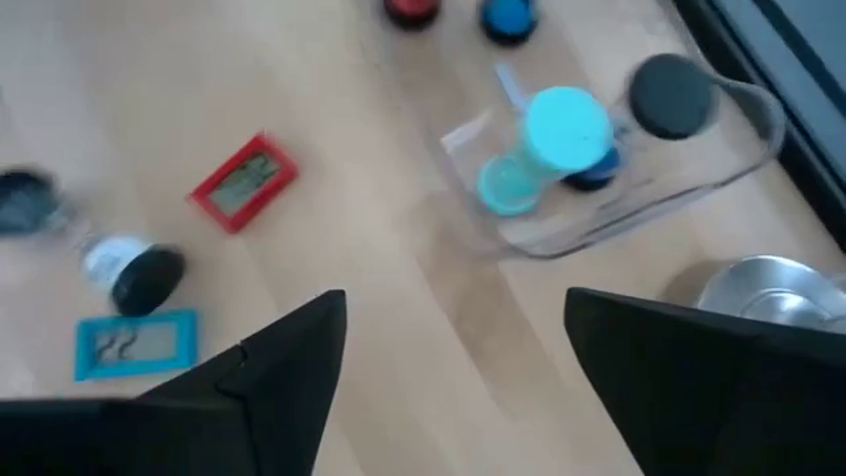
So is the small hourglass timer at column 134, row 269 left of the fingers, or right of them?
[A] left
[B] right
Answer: A
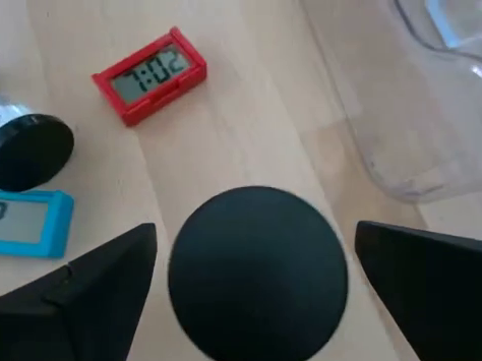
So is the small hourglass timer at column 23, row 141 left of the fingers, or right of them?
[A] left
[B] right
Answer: A
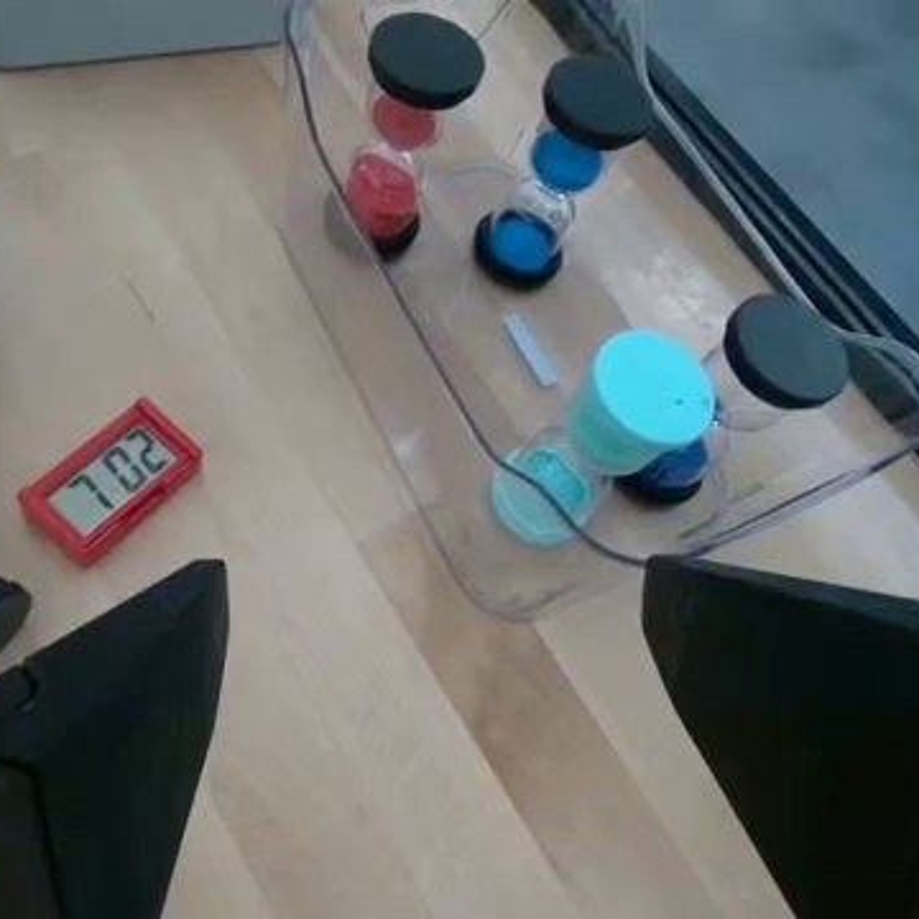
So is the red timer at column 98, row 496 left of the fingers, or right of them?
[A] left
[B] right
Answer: A
